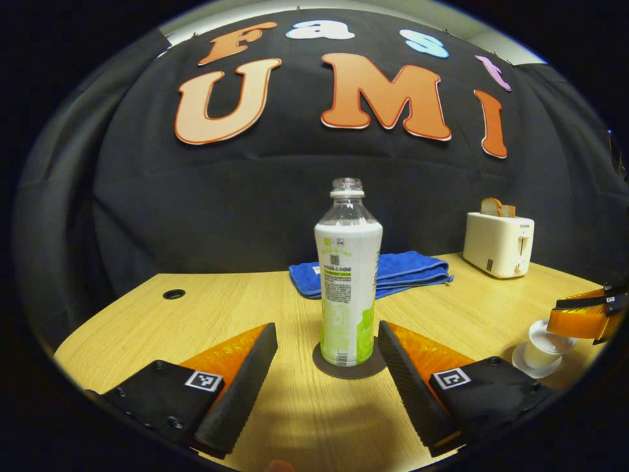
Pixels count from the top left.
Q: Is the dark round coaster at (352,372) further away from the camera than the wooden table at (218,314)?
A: no
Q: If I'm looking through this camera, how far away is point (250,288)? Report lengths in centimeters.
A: I'd estimate 42.2 cm.
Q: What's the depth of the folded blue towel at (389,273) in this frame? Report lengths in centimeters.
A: It's roughly 38.9 cm from the lens.
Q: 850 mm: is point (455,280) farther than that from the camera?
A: no
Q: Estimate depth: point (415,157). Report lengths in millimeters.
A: The depth is 465 mm.
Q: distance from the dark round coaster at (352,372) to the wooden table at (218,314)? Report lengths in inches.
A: Approximately 9.7 in.
